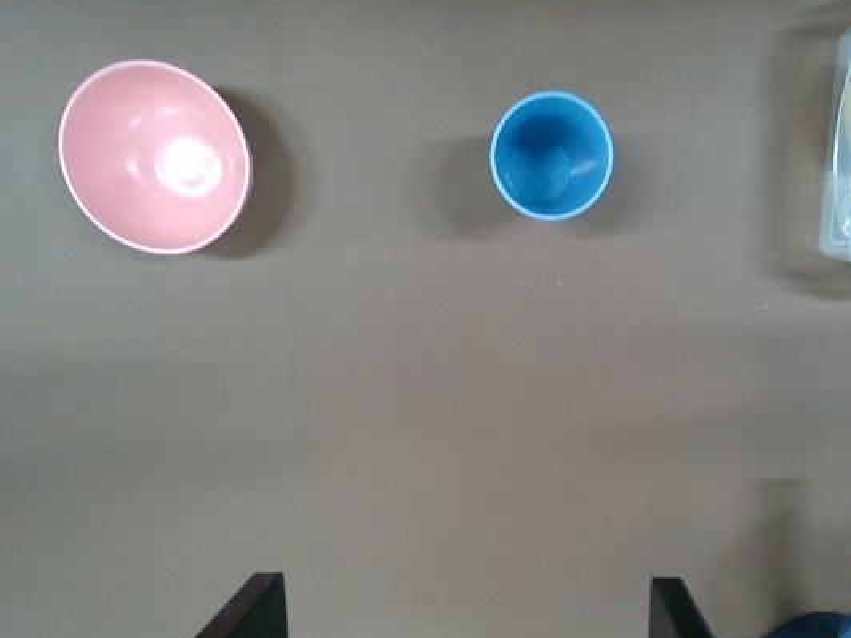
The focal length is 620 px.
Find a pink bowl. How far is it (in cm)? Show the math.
Location: (154, 151)
Edges: (91, 219), (216, 95)
Size in the image = √((216 - 91)² + (219 - 95)²) = 176 px
Actual size ≈ 13.4 cm
Depth = focal length × actual size / size in the image = 620 × 13.4 / 176 = 47.2 cm
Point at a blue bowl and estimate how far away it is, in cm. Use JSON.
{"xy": [552, 154], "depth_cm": 51.5}
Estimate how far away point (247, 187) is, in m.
0.46
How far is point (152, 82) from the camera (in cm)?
45.4
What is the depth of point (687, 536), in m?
0.61
